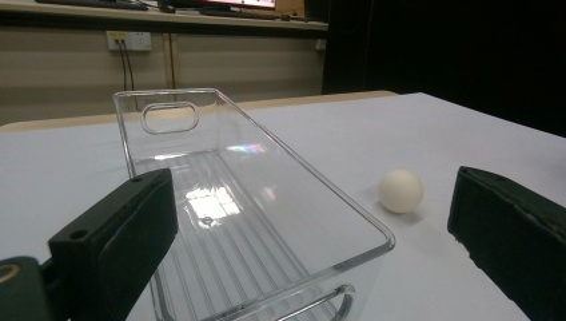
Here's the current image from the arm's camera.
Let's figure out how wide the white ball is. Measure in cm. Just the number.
3.9
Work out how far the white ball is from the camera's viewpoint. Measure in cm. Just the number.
25.2
